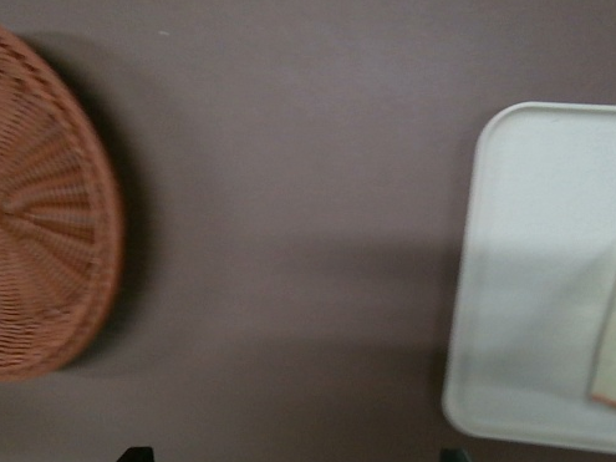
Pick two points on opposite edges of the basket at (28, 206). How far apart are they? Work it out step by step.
Actual size ≈ 25.6 cm
Opposite edges: (29, 49), (29, 376)
Apparent size = 376 - 49 = 327 px
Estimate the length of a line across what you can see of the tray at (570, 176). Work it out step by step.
Actual size ≈ 26.9 cm
Opposite edges: (586, 449), (601, 105)
Apparent size = sqrt((601 - 586)^2 + (449 - 105)^2) = 344 px
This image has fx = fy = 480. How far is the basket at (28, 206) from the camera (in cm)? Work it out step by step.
Depth = focal length * actual size / apparent size = 480 * 25.6 / 327 = 37.6 cm
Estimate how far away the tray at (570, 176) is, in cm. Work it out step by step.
Depth = focal length * actual size / apparent size = 480 * 26.9 / 344 = 37.5 cm
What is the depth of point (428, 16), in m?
0.33
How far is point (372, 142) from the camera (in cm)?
36.3
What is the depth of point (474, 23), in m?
0.33
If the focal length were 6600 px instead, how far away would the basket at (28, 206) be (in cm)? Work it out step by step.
Depth = focal length * actual size / apparent size = 6600 * 25.6 / 327 = 516.7 cm
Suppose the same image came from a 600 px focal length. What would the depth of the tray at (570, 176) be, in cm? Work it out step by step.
Depth = focal length * actual size / apparent size = 600 * 26.9 / 344 = 46.9 cm
